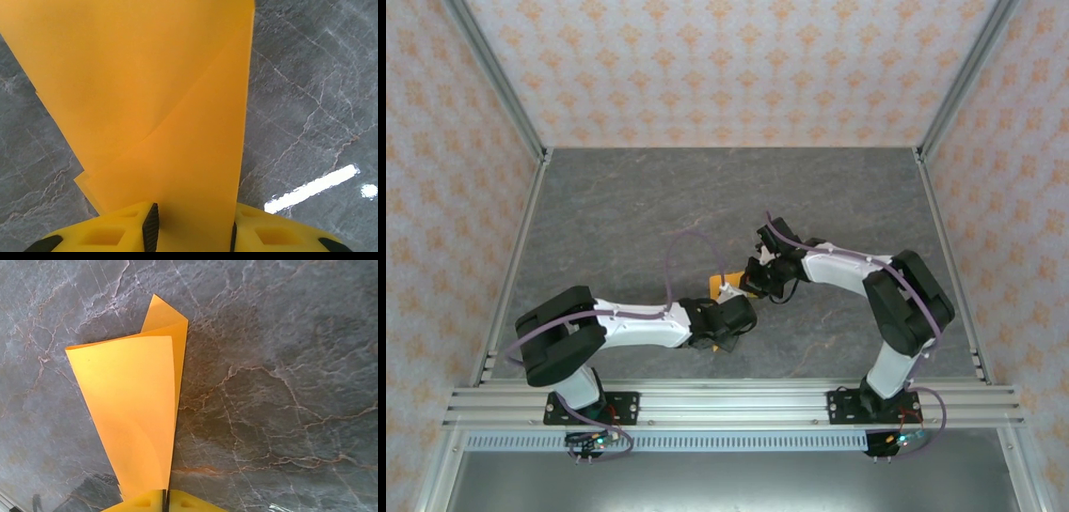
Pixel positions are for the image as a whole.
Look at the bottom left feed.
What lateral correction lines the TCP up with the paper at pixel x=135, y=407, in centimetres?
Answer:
1.6 centimetres to the left
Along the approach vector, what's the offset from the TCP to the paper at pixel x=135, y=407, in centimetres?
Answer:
around 4.5 centimetres
